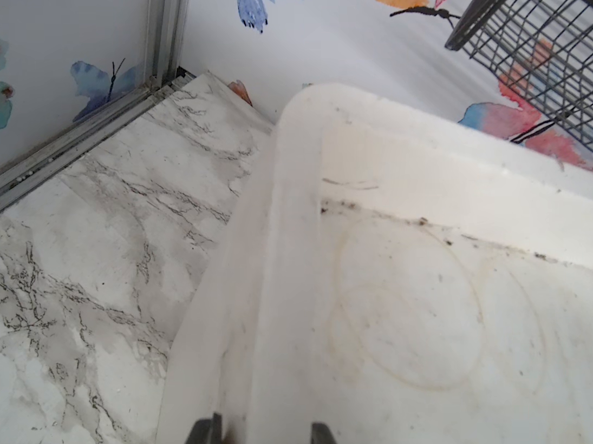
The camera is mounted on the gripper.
How much further from the lens than pixel 347,386 is pixel 416,199?
0.029 meters
Work out whether pixel 555,378 or pixel 174,274 is the more distant one.
pixel 174,274
Depth to pixel 517,419, please.
0.131 meters
Could you estimate how far pixel 60,206 is from the camera?
0.330 meters
I'm wondering how far pixel 555,378 is from pixel 416,199.
0.080 meters
How far is pixel 60,206 located from pixel 347,386?
0.333 meters
